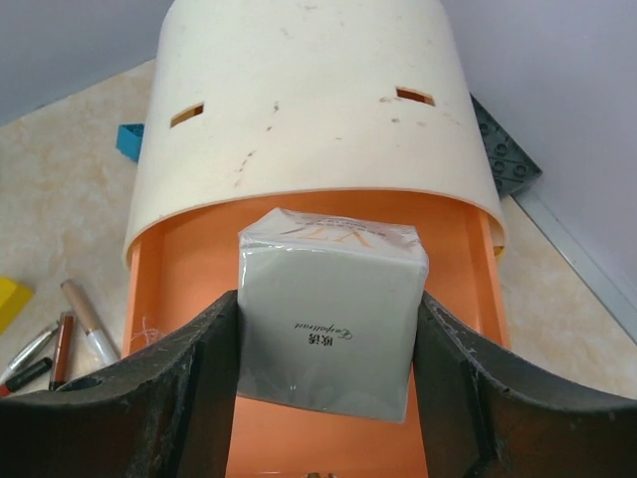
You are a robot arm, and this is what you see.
What depth does the camera see point (264,57) at? Report lengths in inches. -> ~8.5 inches
Distance from camera: which is greater, point (87,251) or point (204,27)? -> point (87,251)
I'd like the distance from the camera to point (161,237). Report lengths in inches. -> ~10.1 inches
Give the depth of the pale grey wrapped box at pixel (331,300) relative to the camera. Report lengths in inches. -> ~5.0 inches
Please tell me the depth of point (342,32) as seen from the camera. Report lengths in inches. -> ~8.7 inches
